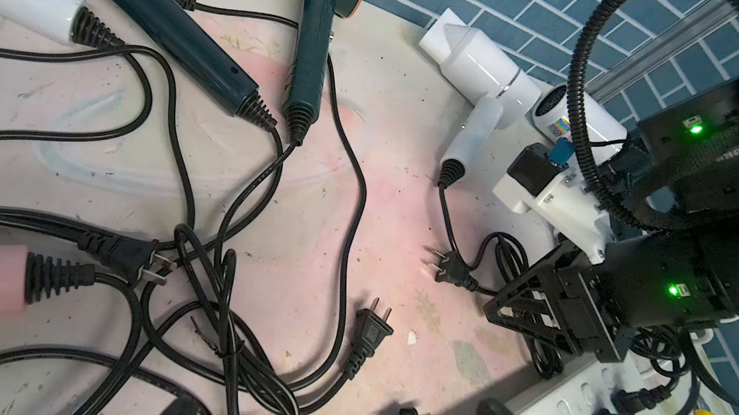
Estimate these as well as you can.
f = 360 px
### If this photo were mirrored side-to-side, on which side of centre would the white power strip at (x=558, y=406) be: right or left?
left

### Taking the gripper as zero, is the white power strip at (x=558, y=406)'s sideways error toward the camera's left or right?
right

